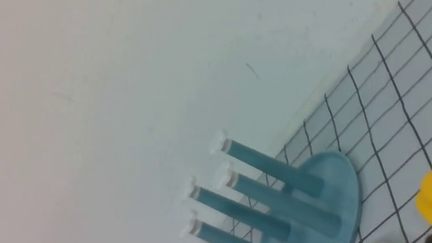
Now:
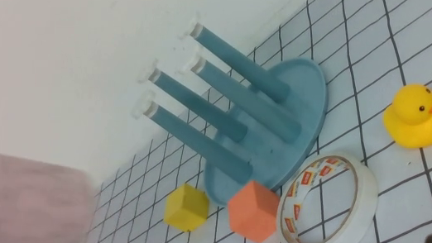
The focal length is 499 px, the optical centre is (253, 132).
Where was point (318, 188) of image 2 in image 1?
out of view
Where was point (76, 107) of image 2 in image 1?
[128, 229]
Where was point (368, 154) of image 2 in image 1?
[410, 241]
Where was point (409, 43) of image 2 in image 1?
[426, 125]
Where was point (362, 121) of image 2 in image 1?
[398, 207]
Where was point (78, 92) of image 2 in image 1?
[127, 214]
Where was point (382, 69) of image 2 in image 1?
[407, 153]
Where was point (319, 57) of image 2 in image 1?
[345, 147]
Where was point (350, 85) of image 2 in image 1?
[380, 172]
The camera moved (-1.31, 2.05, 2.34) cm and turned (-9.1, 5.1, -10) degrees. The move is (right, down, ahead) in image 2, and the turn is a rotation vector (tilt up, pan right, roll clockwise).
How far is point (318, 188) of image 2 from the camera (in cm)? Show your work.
Match in image 1: out of view, so can't triangulate
Depth by eye: about 39.9 cm
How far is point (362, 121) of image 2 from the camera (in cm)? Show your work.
Match in image 1: (398, 207)
Lens distortion: small
Corrected for the turn = (398, 207) rotated by (9.1, -5.1, 10) degrees = (342, 146)
Shift in y = 146 - 121 = 25 px
Pixels from centre = 146 - 132 = 14 px
Depth = (focal length * move down - pixels from centre * move ahead) / shift = (499 * 2.05 - 14 * 2.34) / 25 = (1022.95 - 32.76) / 25 = 990.19 / 25 = 39.6 cm
